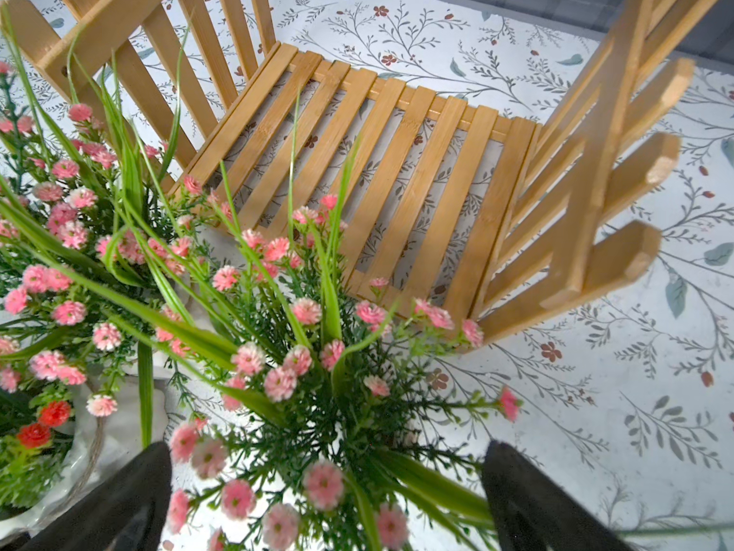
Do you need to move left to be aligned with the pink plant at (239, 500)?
Yes.
